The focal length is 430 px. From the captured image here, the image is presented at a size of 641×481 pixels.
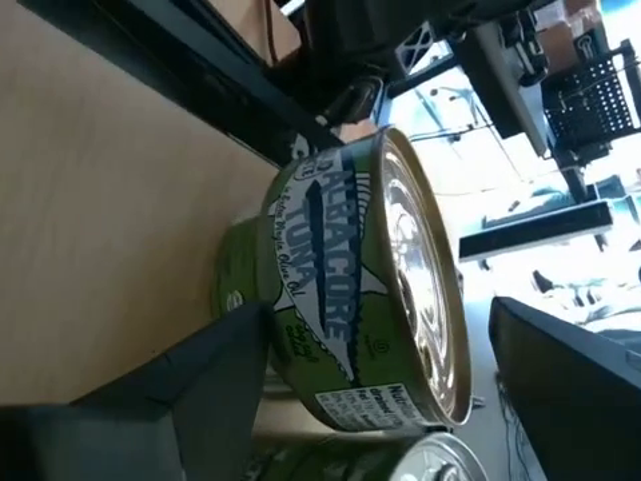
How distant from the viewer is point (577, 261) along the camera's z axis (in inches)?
134.40

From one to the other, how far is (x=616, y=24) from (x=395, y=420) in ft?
8.357

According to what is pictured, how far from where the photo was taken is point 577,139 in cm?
210.1

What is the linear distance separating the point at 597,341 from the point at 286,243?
0.224ft

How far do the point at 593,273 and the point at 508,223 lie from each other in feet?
4.285

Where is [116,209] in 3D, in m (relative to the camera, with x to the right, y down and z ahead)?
(-0.057, -0.009, 0.125)

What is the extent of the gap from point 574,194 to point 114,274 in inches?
108.69

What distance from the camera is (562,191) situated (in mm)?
2574

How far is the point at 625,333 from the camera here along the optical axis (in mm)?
3191

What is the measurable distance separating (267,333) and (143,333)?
0.142 feet

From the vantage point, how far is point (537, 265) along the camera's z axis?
3557 mm

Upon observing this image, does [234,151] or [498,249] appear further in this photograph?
[498,249]

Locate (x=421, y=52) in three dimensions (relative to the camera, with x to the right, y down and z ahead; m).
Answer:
(0.071, -0.132, 0.302)

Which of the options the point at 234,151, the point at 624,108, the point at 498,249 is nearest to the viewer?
the point at 234,151

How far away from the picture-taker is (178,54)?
0.344m

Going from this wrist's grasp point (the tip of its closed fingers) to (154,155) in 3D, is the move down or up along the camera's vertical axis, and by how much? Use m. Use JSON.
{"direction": "up", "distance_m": 0.045}

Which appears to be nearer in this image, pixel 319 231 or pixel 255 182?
pixel 319 231

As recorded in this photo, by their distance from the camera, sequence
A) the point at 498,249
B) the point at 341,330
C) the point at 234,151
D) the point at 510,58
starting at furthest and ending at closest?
the point at 498,249
the point at 510,58
the point at 234,151
the point at 341,330

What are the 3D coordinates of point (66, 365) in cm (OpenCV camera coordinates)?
(-6.1, 3.0, 10.8)

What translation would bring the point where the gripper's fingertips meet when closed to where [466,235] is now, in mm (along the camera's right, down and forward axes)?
(963, -50, 2745)

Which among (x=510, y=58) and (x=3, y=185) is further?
(x=510, y=58)

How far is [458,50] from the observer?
63.8 centimetres

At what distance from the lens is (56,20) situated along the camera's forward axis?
288mm

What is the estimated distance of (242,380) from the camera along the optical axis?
8.4cm

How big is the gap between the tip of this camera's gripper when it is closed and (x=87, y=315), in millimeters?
76

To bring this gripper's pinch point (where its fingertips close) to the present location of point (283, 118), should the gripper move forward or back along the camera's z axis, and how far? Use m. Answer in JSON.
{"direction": "forward", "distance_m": 0.252}

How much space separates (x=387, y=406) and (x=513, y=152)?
10.078ft
